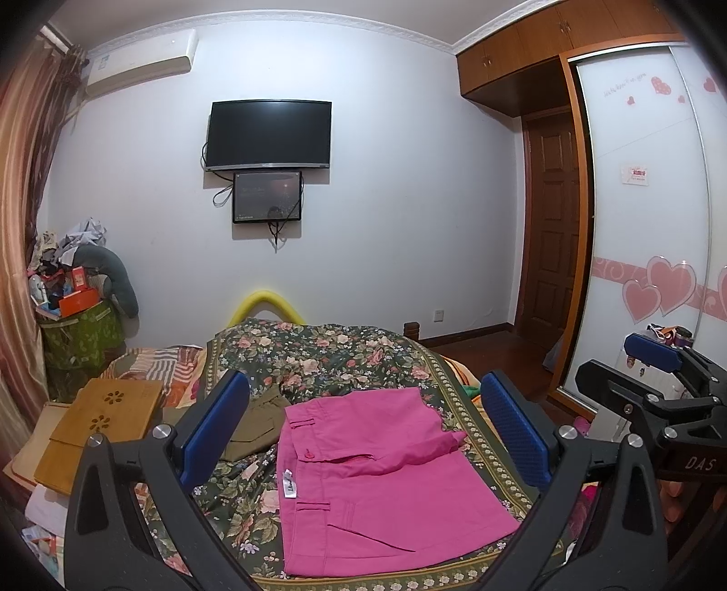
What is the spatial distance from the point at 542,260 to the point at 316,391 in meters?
2.219

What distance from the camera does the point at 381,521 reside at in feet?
0.909

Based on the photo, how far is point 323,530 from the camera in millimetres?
251

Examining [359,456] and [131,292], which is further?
[131,292]

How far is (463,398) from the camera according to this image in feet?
2.023

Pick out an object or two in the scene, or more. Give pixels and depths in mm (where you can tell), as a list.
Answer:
- olive garment (255, 423): 569 mm
- floral bedspread (327, 358): 842 mm
- wooden lap table (105, 423)
- wardrobe (658, 204)

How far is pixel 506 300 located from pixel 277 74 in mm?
2662

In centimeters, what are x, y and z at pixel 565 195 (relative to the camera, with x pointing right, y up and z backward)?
(160.7, 78.1, -172.4)

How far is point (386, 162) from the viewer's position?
5.627 feet

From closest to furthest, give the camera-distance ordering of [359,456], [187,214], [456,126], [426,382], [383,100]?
[359,456]
[426,382]
[187,214]
[383,100]
[456,126]

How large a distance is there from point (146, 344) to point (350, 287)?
146.1 centimetres

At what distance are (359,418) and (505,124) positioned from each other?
8.734 ft

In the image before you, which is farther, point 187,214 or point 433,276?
point 433,276

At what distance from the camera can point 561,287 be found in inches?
72.87

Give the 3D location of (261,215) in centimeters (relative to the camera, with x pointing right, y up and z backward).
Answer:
(-58.4, 43.1, -145.3)

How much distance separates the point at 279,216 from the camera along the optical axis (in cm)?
148.8

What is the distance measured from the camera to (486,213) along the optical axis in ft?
6.915

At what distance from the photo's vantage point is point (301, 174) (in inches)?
58.26
